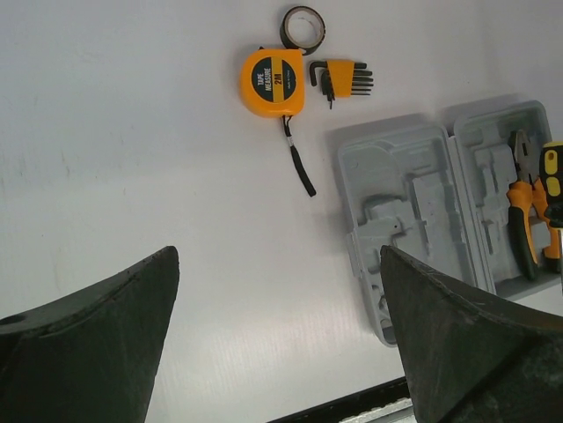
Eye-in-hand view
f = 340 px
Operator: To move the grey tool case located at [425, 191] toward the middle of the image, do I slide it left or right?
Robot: left
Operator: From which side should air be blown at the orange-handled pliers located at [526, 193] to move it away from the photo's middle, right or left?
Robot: left
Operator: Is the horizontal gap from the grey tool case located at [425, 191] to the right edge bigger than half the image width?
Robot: no
